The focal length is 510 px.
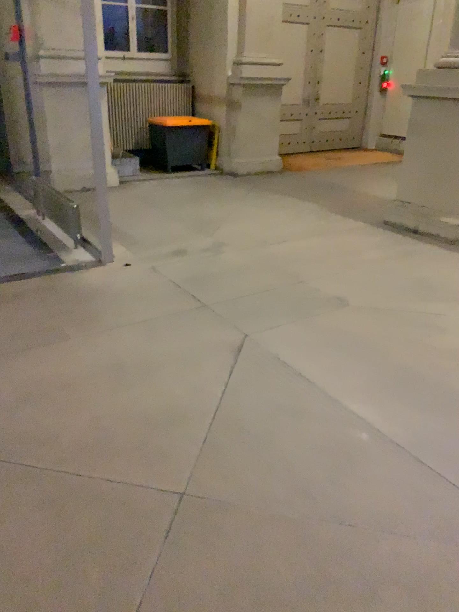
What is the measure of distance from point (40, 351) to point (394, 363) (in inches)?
74.4

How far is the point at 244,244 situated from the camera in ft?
14.7

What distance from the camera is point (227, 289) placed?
357 centimetres

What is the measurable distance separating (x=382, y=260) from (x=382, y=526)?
9.09 feet

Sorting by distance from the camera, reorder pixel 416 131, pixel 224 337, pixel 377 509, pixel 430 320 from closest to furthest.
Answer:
pixel 377 509 → pixel 224 337 → pixel 430 320 → pixel 416 131

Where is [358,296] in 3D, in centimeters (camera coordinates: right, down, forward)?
(89, -2, 350)

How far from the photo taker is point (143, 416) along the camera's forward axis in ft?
7.37

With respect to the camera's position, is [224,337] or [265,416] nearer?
[265,416]

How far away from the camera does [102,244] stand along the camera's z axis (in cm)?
395

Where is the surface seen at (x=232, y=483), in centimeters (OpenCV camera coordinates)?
(1, 68, 190)

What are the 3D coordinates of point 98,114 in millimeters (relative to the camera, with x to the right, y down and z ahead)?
(-921, -1302, 3596)

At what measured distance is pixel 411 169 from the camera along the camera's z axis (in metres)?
4.93

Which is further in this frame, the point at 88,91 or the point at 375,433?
the point at 88,91

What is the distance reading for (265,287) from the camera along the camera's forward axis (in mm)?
3621

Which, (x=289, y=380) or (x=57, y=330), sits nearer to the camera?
(x=289, y=380)

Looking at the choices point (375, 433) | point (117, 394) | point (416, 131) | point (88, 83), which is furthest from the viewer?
point (416, 131)

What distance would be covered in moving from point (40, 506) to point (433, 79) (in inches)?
184

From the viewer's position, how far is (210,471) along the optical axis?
1.95 metres

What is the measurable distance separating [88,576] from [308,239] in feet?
11.8

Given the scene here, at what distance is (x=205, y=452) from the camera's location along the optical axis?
2047 mm

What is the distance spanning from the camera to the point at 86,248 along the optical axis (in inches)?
168

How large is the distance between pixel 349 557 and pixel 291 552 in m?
0.18

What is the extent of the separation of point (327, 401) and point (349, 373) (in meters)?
0.29
